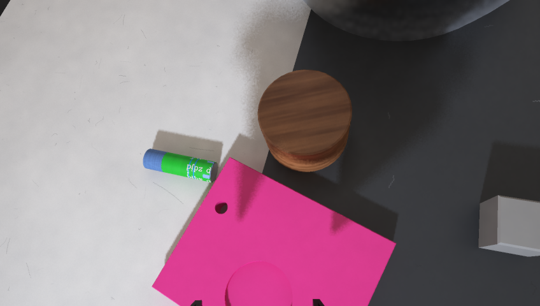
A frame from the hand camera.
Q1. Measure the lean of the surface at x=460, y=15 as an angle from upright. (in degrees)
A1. 16°

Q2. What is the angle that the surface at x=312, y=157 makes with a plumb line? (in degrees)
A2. 1°

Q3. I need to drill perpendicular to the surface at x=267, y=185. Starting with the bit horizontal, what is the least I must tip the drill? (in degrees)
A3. 90°

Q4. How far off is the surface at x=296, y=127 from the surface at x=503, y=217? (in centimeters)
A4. 12 cm

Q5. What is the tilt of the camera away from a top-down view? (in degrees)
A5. 20°

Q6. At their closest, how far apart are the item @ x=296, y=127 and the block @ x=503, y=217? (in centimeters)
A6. 9 cm

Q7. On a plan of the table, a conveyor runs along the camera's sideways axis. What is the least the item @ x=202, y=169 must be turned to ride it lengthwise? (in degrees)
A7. 14°

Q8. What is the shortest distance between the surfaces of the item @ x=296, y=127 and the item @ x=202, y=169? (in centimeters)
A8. 4 cm

